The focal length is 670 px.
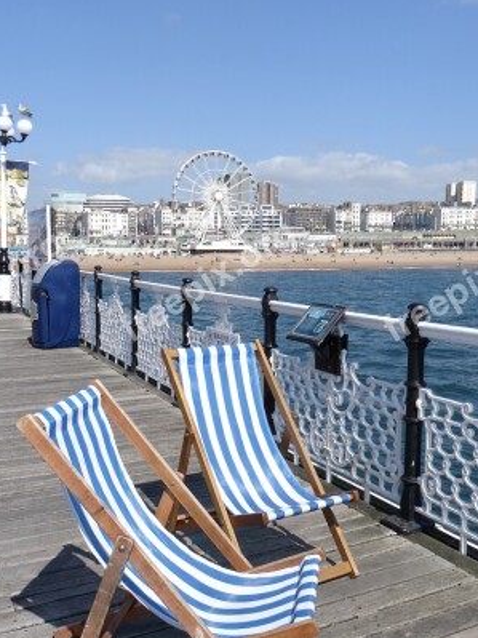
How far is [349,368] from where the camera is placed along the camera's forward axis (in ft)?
12.6

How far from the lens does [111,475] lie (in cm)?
233

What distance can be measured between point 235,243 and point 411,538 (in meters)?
73.0

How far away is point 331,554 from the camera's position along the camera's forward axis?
308cm

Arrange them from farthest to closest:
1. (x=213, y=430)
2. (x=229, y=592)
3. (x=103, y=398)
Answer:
1. (x=213, y=430)
2. (x=103, y=398)
3. (x=229, y=592)

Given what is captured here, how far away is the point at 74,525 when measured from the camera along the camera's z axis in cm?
340

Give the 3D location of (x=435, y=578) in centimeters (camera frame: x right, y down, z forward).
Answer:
(85, 111, 281)

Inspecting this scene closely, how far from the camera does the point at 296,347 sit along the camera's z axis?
1506cm

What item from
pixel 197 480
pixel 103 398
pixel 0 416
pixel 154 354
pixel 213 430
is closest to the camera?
pixel 103 398

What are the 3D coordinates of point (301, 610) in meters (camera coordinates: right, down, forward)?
(0.19, 0.87, 1.96)

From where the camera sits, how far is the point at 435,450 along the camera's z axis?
3292 mm

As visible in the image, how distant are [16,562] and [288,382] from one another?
6.88ft

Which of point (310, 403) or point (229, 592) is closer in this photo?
point (229, 592)

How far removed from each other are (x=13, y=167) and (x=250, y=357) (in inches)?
494

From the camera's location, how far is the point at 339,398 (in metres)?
3.96

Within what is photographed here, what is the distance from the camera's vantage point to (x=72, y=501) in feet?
6.71

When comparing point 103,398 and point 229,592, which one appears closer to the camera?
point 229,592

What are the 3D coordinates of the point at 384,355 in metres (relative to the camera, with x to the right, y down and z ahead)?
(3.49, 0.89, 15.85)

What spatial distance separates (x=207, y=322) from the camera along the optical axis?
93.5 feet

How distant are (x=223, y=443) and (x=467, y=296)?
49.1 metres

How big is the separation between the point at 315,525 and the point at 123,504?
4.84 feet

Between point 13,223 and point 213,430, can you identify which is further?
point 13,223

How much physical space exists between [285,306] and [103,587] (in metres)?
2.76
